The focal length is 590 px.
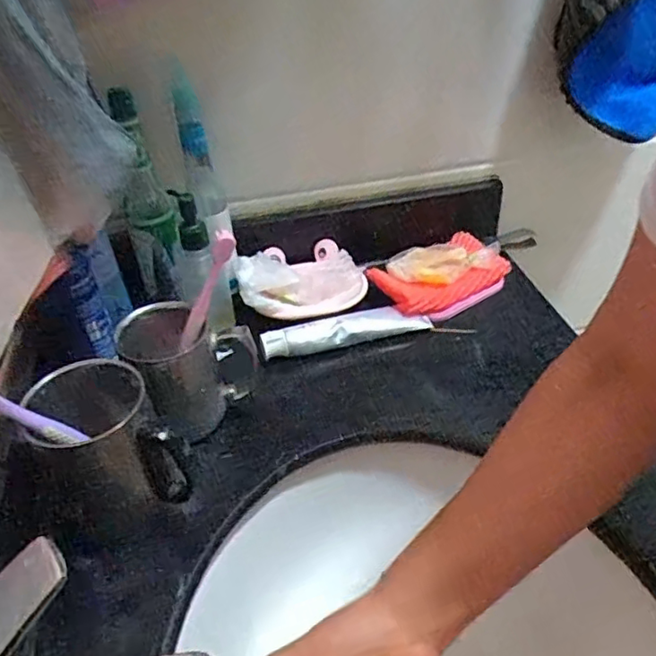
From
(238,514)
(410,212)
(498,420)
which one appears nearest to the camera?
(238,514)

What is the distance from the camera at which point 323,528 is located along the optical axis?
56.1 centimetres

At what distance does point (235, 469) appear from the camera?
50.0 centimetres

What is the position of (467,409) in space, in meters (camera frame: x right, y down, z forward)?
(0.130, 0.076, 0.552)

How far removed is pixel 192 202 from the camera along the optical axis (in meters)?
0.579

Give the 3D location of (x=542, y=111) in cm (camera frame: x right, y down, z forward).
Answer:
(25.3, -25.5, 70.2)

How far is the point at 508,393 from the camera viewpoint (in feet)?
1.812

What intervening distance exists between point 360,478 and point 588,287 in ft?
1.947

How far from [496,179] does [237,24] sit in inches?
14.12

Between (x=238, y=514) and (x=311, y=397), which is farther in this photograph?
(x=311, y=397)

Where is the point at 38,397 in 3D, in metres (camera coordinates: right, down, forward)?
(-0.202, 0.049, 0.416)

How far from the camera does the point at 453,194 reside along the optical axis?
28.62 inches

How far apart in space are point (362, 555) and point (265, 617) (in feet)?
0.352

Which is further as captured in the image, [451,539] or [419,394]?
[419,394]

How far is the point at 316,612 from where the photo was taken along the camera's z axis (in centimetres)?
56.5

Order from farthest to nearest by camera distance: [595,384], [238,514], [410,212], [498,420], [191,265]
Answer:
[410,212]
[191,265]
[498,420]
[238,514]
[595,384]

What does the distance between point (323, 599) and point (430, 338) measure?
28.1 cm

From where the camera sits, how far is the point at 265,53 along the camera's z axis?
0.593m

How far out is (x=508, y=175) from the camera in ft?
2.405

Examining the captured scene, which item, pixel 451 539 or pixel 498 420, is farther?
pixel 498 420

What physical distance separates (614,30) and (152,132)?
448mm

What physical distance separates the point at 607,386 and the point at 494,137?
46.2 cm

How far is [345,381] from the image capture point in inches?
23.34
